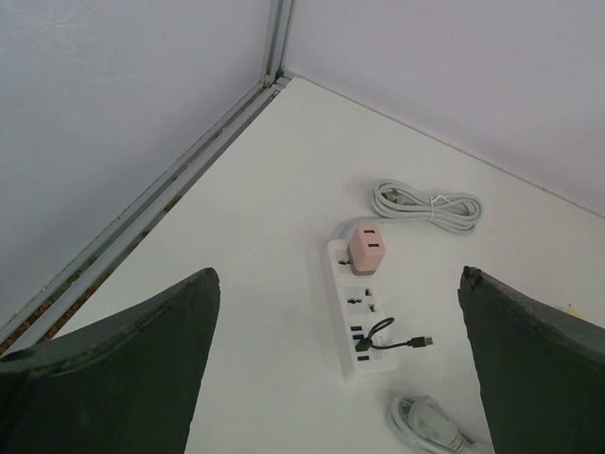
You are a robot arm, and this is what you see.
Of pixel (467, 219) and pixel (267, 252), the camera is farther from pixel (467, 219).
Of pixel (295, 139) and pixel (175, 75), the camera is farther from pixel (295, 139).
Of pixel (480, 301) and pixel (566, 66), the camera is farther from pixel (566, 66).
A straight line from pixel (467, 219) to pixel (267, 252) would be 29 cm long.
The distance of pixel (388, 251) from pixel (295, 139) is about 23 cm.
